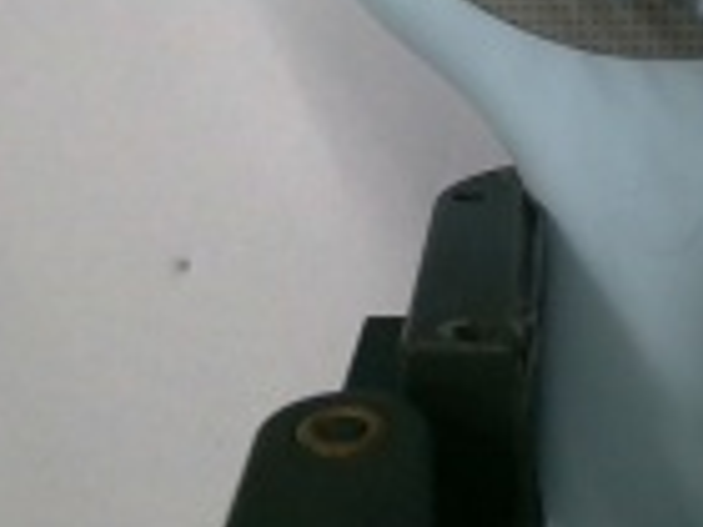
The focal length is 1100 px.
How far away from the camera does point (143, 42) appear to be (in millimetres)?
135

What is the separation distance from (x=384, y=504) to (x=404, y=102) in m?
0.073

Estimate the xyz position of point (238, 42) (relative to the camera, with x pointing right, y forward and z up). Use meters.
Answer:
(-0.013, 0.133, 0.027)

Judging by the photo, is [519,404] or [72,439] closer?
[519,404]

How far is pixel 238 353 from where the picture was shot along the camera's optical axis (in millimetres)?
130

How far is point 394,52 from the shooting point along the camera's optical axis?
0.129 metres

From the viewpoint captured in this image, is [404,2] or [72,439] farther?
[72,439]

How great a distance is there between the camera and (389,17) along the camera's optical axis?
0.295 ft

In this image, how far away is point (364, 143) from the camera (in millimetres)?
129

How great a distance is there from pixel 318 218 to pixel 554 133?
0.158 ft

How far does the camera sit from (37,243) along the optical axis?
0.446ft

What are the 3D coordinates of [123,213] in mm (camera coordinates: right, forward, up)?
(-26, 134, 6)

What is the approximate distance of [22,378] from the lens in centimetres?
13.5

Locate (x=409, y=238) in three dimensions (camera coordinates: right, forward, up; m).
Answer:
(0.007, 0.127, 0.003)

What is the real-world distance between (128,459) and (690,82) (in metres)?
0.080

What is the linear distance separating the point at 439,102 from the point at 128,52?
3.8 cm

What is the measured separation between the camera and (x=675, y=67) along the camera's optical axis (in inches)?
3.27

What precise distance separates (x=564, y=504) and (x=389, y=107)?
0.059m

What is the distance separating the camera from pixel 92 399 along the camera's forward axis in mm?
133

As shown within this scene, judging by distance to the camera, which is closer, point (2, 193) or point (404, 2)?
point (404, 2)

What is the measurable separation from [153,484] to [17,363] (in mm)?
21
